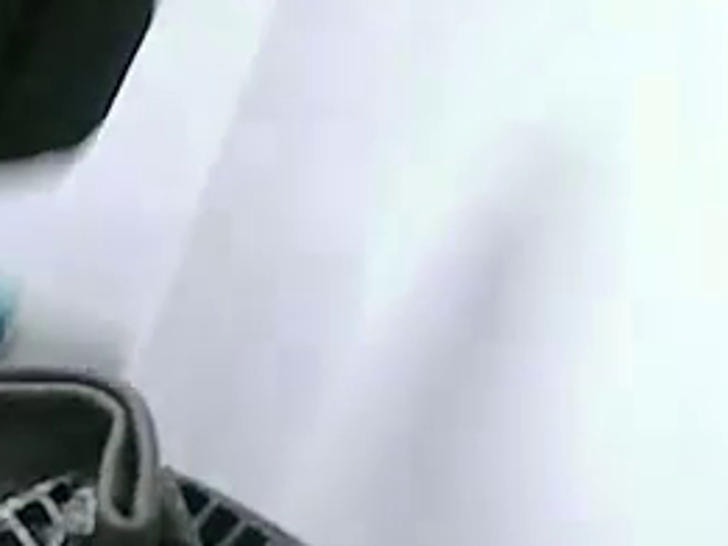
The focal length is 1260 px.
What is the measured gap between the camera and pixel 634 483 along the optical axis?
29.21 inches

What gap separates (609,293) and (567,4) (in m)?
0.266

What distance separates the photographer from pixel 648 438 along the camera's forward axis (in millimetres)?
745

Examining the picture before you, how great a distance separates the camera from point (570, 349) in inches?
32.77

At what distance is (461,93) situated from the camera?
1.078m

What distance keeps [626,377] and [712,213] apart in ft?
0.354

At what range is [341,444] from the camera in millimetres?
1058

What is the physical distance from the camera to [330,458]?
106.6 cm

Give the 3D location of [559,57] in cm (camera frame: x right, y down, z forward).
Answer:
(14.3, -16.0, 96.3)

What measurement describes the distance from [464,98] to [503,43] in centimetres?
5.7

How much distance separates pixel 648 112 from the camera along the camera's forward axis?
33.45 inches

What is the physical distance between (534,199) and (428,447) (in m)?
0.196

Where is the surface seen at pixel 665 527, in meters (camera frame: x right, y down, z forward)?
(0.161, 0.138, 0.708)

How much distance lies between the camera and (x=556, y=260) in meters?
0.881

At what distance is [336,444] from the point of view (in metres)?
1.069

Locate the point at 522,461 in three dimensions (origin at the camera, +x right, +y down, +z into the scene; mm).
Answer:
(102, 122, 838)
